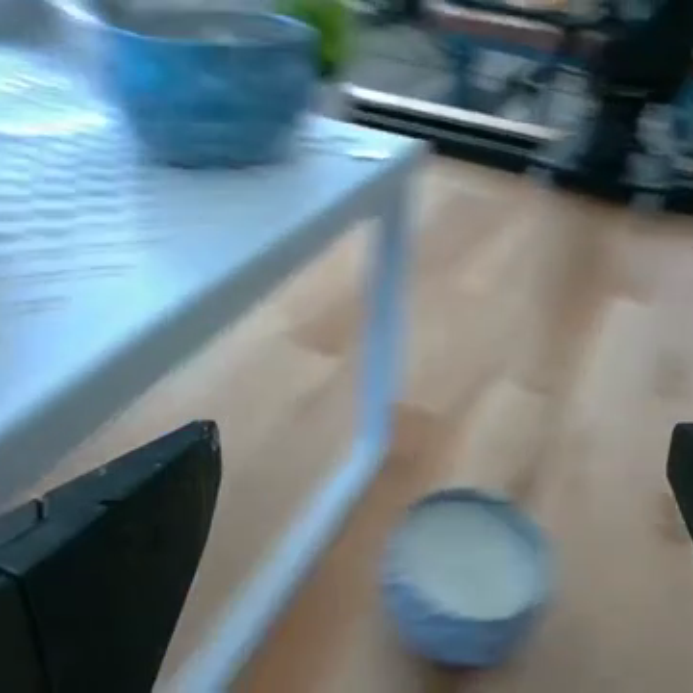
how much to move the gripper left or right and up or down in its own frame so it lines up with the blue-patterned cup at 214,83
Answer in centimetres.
left: 5.7 cm / up: 6.6 cm
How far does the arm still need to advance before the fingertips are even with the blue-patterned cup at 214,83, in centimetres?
8.7 cm
